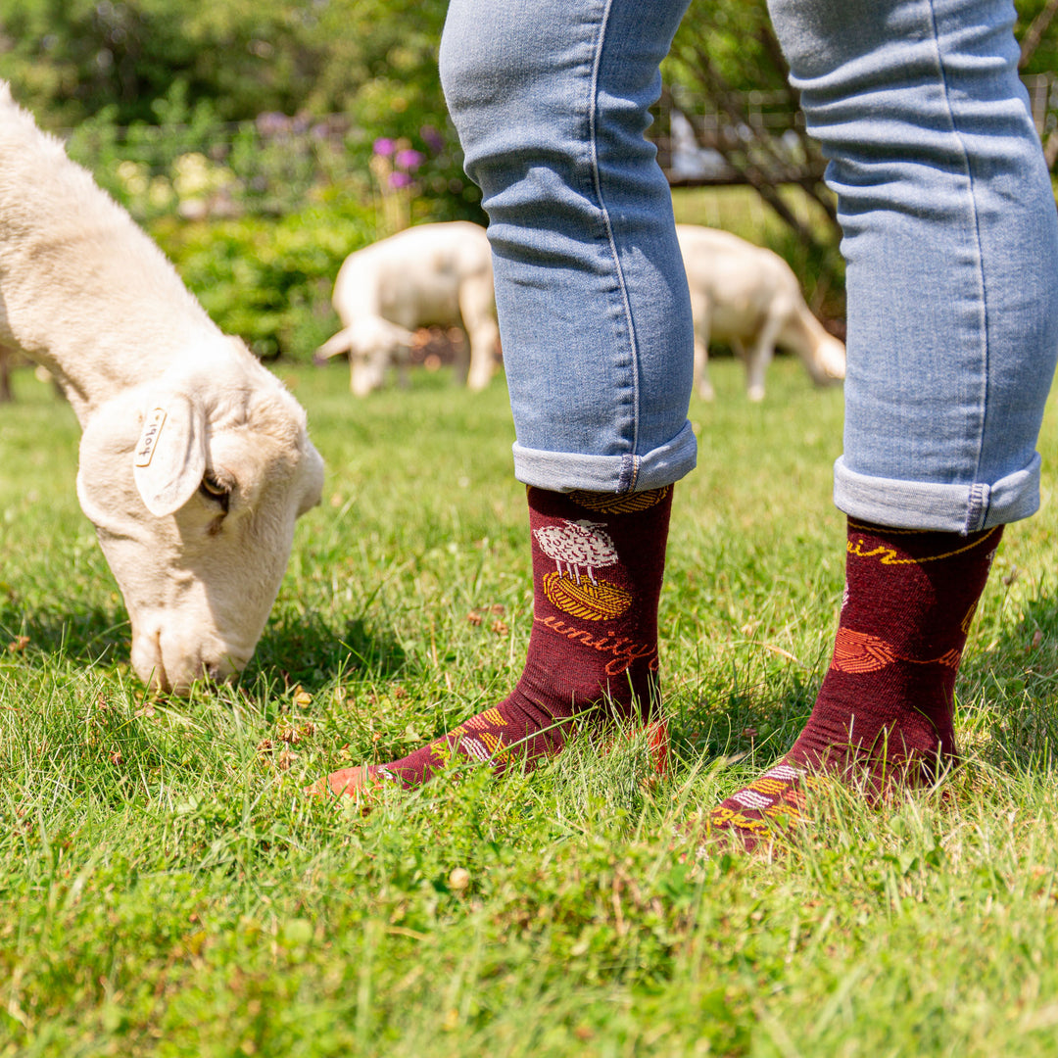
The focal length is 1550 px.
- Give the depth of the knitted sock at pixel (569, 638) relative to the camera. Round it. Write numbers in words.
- One hundred sixteen centimetres.
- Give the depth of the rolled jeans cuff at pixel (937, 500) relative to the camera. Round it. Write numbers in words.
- One hundred two centimetres.
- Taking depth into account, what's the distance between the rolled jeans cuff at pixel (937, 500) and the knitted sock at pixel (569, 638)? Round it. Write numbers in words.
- Thirty centimetres.
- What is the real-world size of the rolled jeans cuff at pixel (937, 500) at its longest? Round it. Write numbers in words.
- Fourteen centimetres.
